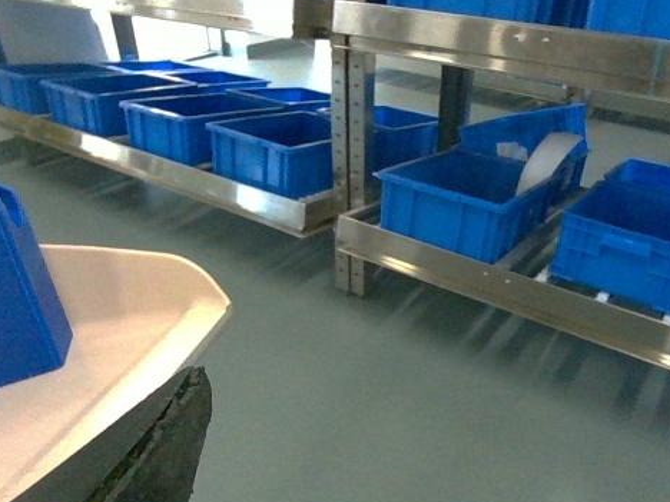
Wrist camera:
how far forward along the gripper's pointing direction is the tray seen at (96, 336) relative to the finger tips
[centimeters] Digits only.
15

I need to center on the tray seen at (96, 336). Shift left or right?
left

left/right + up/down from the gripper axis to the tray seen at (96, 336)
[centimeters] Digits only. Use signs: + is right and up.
(-16, -11)

